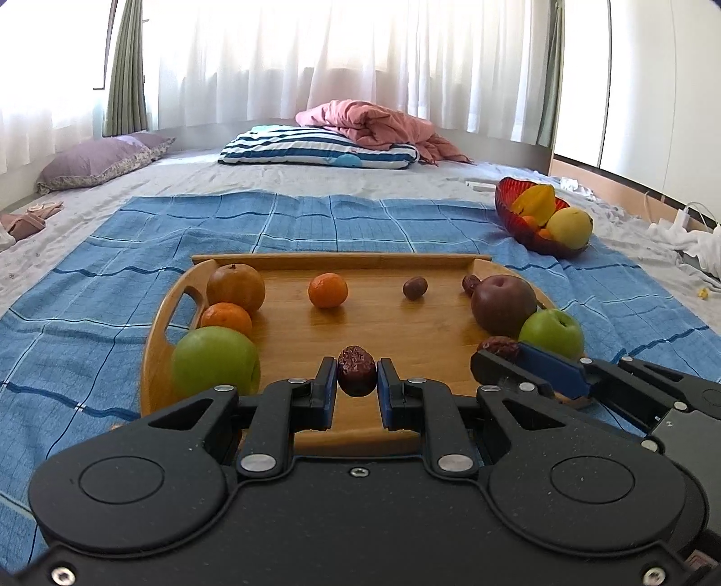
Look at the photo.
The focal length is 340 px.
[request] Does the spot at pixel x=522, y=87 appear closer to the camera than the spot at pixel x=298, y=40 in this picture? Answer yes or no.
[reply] no
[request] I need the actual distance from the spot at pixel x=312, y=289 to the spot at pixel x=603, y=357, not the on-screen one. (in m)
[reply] 0.312
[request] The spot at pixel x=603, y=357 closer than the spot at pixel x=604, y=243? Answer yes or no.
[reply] yes
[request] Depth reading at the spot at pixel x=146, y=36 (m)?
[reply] 1.091
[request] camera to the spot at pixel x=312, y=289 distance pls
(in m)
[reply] 0.311
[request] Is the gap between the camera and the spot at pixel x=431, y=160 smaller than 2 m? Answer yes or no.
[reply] yes
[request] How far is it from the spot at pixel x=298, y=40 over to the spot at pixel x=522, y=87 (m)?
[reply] 1.233
